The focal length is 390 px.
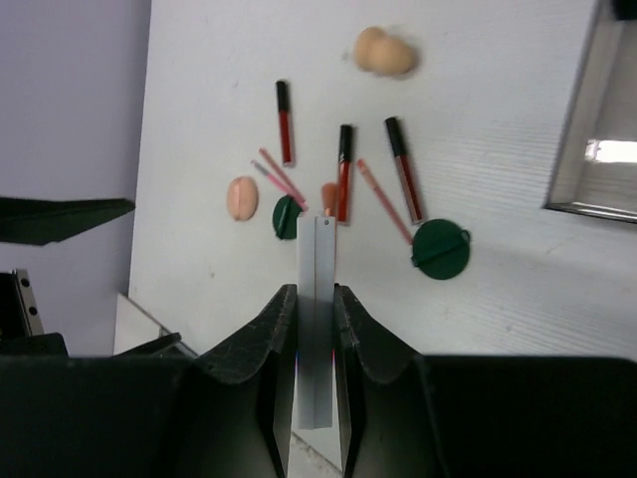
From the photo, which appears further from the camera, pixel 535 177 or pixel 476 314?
pixel 476 314

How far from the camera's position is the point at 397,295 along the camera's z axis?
0.374 metres

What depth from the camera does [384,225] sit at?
38.3 cm

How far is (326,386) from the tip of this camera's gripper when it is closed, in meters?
0.034

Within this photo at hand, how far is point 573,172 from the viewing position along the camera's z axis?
0.904 ft

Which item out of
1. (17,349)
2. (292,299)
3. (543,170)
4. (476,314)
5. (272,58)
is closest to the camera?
(292,299)

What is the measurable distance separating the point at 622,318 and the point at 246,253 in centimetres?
40.2

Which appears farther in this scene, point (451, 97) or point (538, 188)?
point (451, 97)

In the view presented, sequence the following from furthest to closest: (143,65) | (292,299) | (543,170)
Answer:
(143,65)
(543,170)
(292,299)

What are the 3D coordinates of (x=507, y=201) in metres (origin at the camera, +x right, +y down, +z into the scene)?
(0.151, -0.028, 0.306)

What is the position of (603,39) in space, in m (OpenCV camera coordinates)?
(0.195, -0.134, 0.263)

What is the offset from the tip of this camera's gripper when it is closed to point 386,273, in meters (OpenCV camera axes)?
(0.070, 0.014, 0.233)

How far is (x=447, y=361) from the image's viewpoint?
0.110ft

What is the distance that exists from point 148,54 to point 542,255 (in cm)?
72.3

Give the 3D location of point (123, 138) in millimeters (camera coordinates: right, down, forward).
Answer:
(-372, -192, 759)

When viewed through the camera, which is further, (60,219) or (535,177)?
(535,177)

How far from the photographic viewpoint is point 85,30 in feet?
2.197

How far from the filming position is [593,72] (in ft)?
0.875

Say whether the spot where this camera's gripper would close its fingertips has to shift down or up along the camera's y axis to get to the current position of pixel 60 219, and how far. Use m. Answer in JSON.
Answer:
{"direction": "up", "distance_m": 0.032}

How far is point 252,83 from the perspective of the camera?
514 mm

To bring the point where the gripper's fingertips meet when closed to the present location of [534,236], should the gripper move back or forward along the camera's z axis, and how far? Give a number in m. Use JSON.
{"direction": "forward", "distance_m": 0.145}

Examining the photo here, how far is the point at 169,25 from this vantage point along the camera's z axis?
65.7 centimetres

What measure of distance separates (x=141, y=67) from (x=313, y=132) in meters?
0.500

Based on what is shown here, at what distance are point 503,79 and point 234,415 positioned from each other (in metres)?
0.335

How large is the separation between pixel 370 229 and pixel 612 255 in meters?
0.197

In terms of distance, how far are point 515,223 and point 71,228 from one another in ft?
1.049

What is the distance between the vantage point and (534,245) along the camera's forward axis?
0.964 feet
